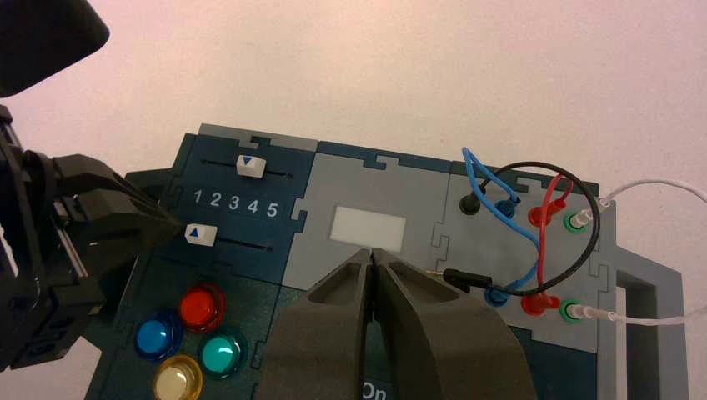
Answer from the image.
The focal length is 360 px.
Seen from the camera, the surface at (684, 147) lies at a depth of 325 millimetres.
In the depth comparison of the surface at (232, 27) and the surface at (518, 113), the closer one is the surface at (518, 113).
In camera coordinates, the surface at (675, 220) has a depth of 305 millimetres.
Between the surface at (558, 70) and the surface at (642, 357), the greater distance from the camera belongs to the surface at (558, 70).
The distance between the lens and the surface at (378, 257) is 129 millimetres.
